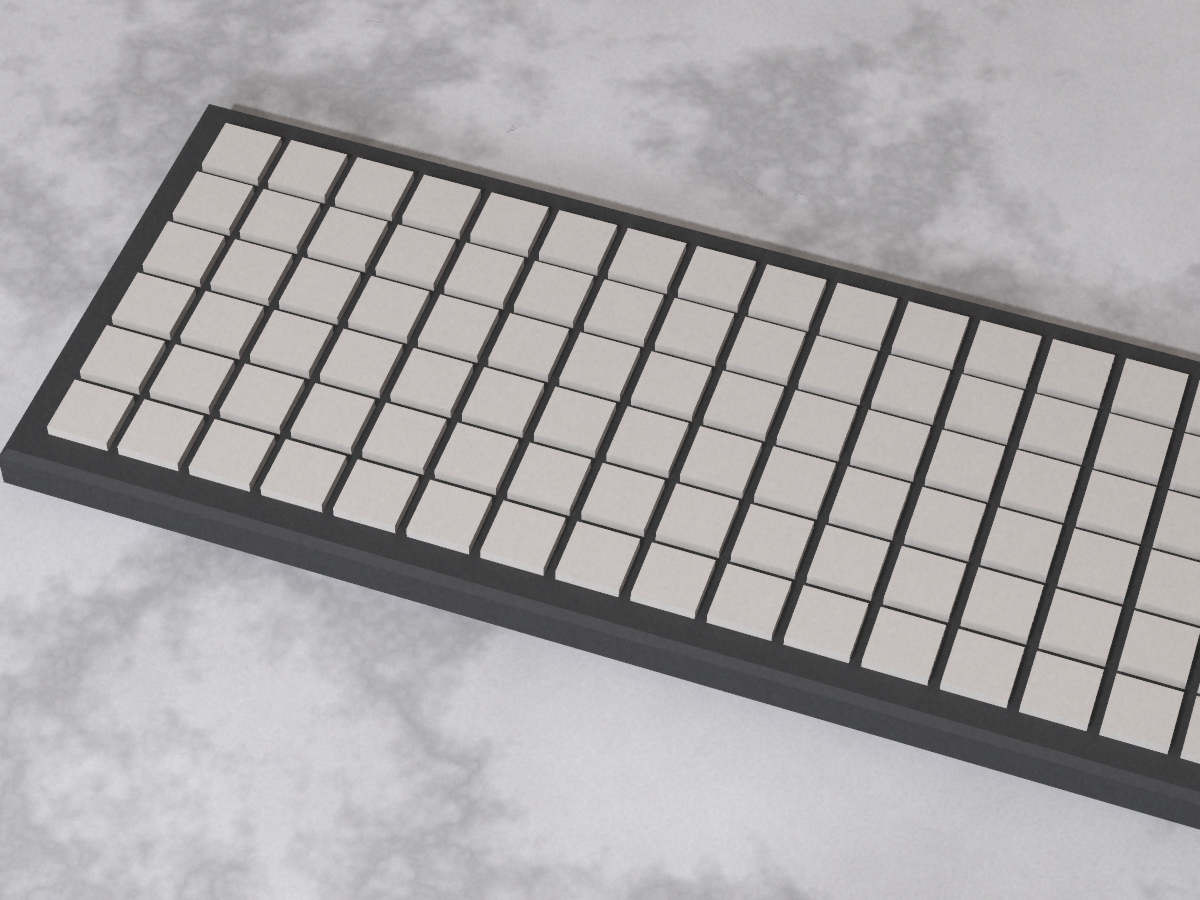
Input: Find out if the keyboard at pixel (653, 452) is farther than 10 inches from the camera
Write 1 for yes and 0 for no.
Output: 1
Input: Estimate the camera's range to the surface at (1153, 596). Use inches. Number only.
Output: 28.1
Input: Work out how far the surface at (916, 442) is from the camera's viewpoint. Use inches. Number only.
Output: 29.2
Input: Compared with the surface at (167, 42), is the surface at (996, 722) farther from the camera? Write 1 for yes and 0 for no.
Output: 0
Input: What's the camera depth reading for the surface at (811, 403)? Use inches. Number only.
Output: 29.5
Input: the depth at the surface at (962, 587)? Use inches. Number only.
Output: 28.3
